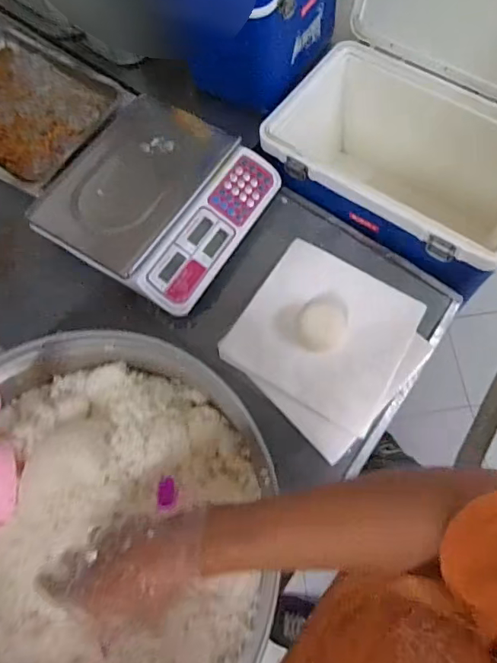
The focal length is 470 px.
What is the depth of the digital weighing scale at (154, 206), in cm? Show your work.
Opposite edges: (83, 150), (231, 255)
True size ≈ 32.5 cm
Apparent size = sqrt((231 - 83)^2 + (255 - 150)^2) = 181 px
Depth = focal length * true size / apparent size = 470 * 32.5 / 181 = 84.4 cm
